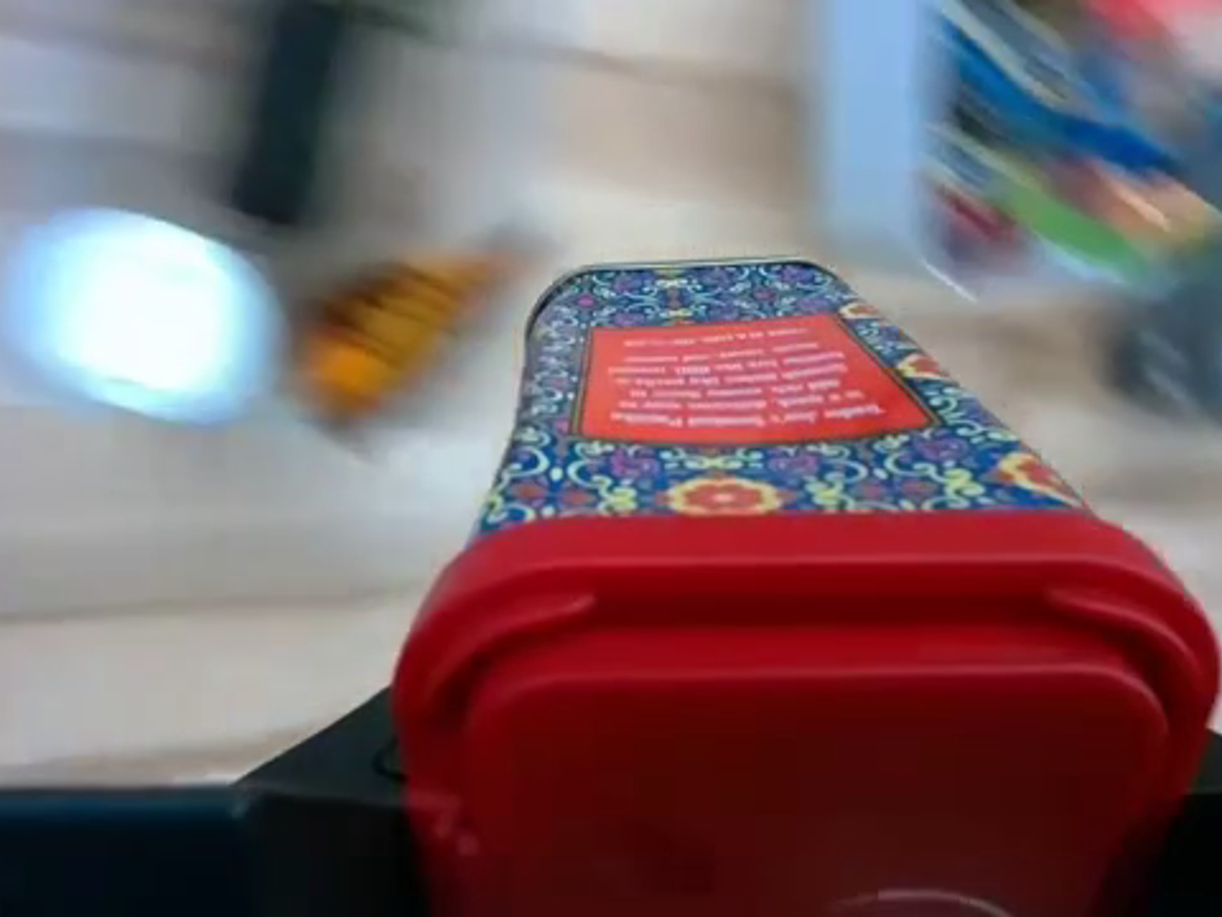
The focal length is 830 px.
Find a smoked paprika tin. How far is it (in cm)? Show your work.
Location: (805, 676)
Endpoints: (436, 588), (1179, 588)
Size in pixels = 1179 − 436 = 743 px
True size ≈ 4.7 cm
Depth = focal length × true size ÷ size in pixels = 830 × 4.7 ÷ 743 = 5.3 cm
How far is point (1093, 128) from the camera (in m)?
0.307
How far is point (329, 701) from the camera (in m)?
0.339
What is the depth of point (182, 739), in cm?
31.9
